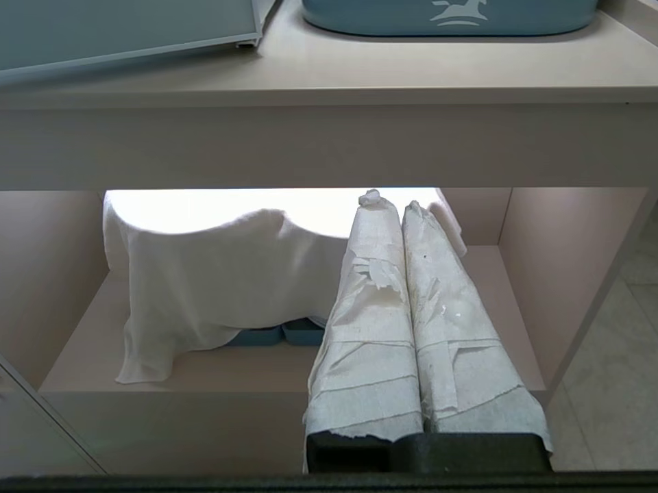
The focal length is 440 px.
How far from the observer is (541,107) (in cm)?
36.6

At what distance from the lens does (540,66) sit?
1.252 feet

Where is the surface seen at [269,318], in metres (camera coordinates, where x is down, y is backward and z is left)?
(0.113, -0.703, 0.091)

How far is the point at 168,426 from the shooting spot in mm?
795

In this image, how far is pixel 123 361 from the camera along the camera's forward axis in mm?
762

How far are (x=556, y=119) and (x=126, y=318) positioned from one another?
759mm

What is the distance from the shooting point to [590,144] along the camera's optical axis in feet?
1.278

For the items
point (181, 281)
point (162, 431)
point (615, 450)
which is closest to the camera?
point (181, 281)

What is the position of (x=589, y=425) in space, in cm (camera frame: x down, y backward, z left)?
(42.9, -101.3, -62.2)

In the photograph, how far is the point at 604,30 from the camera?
44.5 centimetres

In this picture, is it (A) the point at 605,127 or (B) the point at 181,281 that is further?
(B) the point at 181,281

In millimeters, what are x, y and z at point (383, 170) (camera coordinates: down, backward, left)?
(-72, -418, -52)

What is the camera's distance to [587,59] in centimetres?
39.1

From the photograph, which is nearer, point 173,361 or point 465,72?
point 465,72

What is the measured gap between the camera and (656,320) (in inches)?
47.45

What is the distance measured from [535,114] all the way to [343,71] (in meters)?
0.171

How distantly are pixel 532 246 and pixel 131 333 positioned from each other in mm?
676

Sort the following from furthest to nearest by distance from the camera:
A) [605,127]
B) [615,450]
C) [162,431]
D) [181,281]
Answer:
[615,450], [162,431], [181,281], [605,127]

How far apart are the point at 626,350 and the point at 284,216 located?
1.060 metres

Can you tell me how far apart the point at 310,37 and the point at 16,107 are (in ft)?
0.883

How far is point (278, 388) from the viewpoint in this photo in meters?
0.710

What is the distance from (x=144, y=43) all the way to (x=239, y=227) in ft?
0.889
